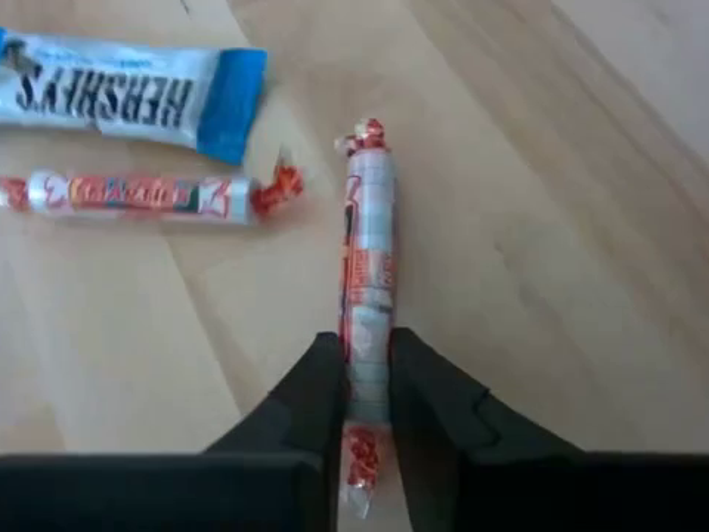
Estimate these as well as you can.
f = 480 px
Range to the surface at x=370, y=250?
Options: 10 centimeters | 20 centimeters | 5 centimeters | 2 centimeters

10 centimeters

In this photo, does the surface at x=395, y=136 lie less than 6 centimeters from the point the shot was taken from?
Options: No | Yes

No

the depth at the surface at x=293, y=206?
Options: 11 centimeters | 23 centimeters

11 centimeters

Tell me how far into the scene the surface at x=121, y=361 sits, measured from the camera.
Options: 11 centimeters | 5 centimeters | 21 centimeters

11 centimeters

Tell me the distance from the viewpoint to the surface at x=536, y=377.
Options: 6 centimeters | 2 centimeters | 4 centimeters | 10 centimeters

10 centimeters

